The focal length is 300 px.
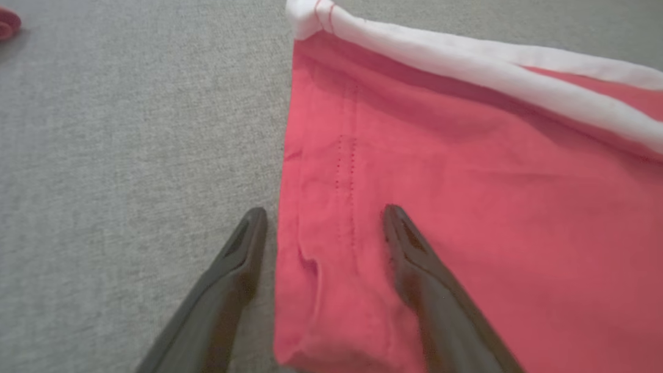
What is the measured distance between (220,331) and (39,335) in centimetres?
5.9

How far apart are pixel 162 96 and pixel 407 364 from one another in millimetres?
131

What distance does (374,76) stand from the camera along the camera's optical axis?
0.124m

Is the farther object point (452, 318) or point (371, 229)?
point (371, 229)

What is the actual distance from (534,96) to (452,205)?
0.185ft

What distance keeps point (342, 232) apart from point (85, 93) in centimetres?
12.1

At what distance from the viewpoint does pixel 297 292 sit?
85 millimetres

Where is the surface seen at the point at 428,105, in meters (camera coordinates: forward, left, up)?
(0.120, -0.039, 0.032)

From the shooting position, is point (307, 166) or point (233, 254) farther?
point (307, 166)

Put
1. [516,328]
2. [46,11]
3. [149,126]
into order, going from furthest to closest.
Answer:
1. [46,11]
2. [149,126]
3. [516,328]

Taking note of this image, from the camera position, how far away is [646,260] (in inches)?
3.92

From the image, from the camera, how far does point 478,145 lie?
11.7 centimetres

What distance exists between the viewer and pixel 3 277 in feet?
0.267

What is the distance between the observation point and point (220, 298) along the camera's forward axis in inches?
2.68

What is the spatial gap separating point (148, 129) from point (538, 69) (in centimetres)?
17.7

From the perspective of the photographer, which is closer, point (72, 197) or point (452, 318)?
point (452, 318)

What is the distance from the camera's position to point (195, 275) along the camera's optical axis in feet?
0.293

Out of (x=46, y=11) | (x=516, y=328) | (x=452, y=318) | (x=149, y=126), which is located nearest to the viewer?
(x=452, y=318)

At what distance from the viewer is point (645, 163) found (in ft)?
0.392

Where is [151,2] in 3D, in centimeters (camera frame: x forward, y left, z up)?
(15.6, 9.8, 10.0)

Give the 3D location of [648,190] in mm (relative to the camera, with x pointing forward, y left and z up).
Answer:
(113, -124, -2)

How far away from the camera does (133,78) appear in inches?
4.92
